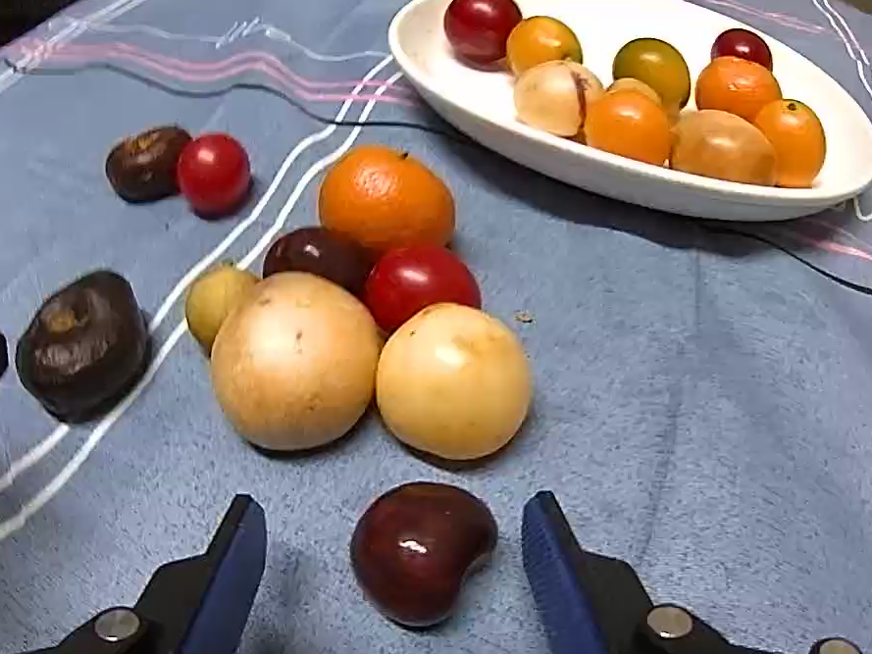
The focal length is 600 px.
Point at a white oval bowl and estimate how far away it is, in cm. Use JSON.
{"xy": [600, 174], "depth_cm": 19.2}
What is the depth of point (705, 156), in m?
0.199
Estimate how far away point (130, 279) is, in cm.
20.7
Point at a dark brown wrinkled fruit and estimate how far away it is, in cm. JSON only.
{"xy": [79, 346], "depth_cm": 15.9}
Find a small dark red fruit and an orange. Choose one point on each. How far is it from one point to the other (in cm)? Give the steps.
Small dark red fruit: pixel (422, 551), depth ≈ 11.6 cm
Orange: pixel (387, 200), depth ≈ 17.9 cm
Difference across the image ≈ 8.6 cm
Depth difference = 17.9 − 11.6 = 6.3 cm
Distance = √(difference across the image² + depth difference²) = √(8.6² + 6.3²) = 10.7 cm
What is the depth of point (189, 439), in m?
0.159
